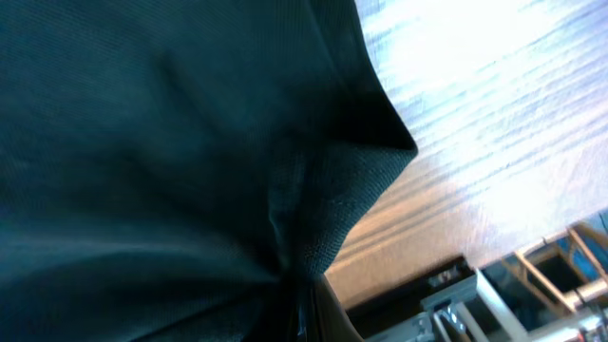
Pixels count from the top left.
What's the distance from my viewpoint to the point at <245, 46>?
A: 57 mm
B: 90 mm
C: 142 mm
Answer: B
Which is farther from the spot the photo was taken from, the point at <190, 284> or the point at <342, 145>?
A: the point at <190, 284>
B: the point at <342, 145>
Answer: A
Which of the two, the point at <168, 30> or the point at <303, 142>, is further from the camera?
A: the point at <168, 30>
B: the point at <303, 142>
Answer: B
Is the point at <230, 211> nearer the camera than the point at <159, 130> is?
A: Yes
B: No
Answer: B
